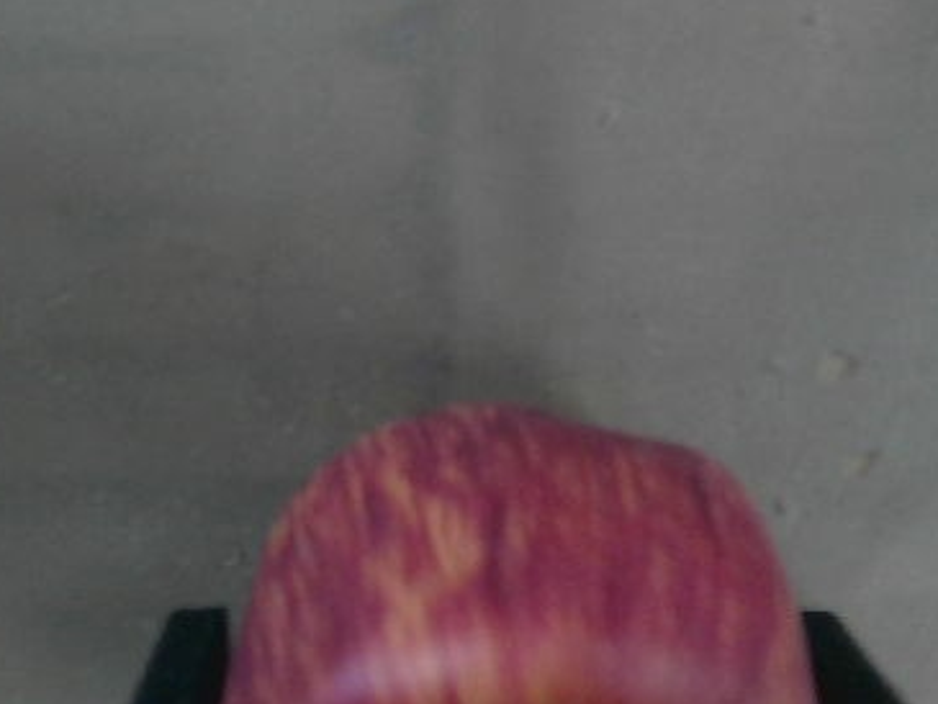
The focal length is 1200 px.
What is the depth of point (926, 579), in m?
0.16
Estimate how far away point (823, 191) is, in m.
0.14
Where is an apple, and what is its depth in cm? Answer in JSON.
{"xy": [520, 677], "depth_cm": 10.4}
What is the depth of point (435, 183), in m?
0.14
